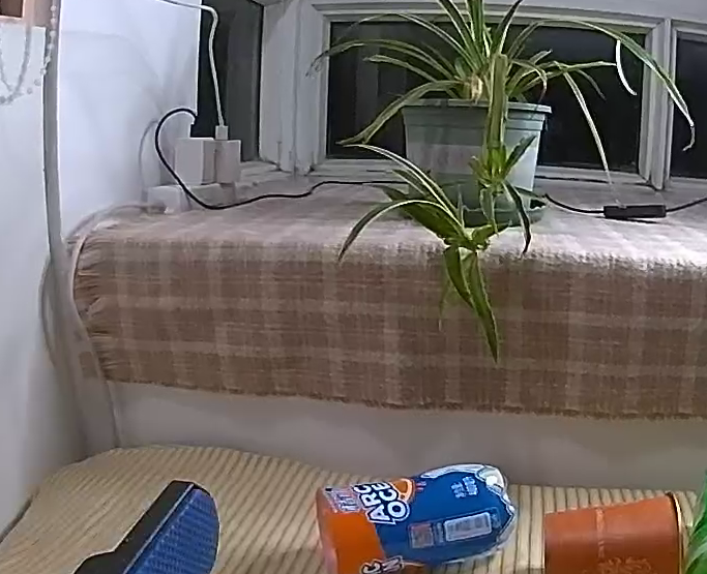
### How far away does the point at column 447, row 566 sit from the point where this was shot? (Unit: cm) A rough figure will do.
I'd say 41 centimetres.

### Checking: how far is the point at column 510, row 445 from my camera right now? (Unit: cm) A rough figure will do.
52 centimetres.

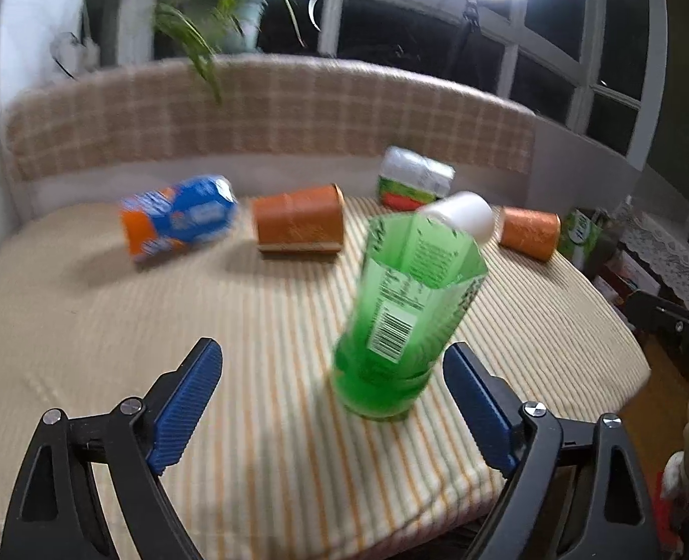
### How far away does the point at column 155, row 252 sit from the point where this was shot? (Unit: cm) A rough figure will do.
I'd say 29 centimetres.

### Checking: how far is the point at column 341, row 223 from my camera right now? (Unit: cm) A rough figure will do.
29 centimetres.

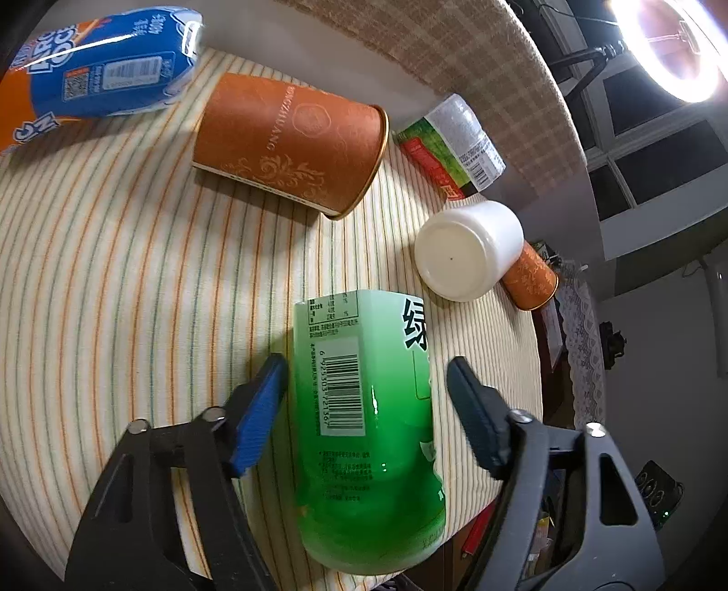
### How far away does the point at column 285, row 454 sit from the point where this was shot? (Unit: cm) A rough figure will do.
I'd say 12 centimetres.

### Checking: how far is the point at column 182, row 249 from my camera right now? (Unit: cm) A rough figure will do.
11 centimetres.

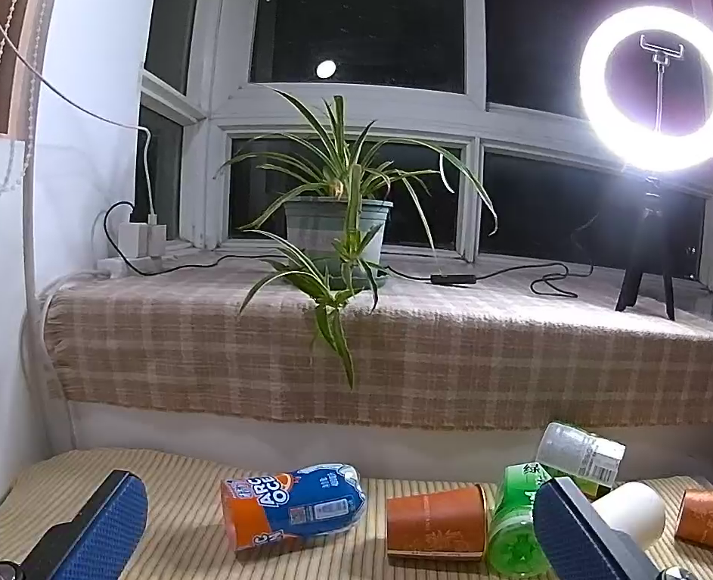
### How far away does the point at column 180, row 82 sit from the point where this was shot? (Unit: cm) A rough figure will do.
I'd say 111 centimetres.

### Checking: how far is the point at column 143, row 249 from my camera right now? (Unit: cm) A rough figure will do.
70 centimetres.

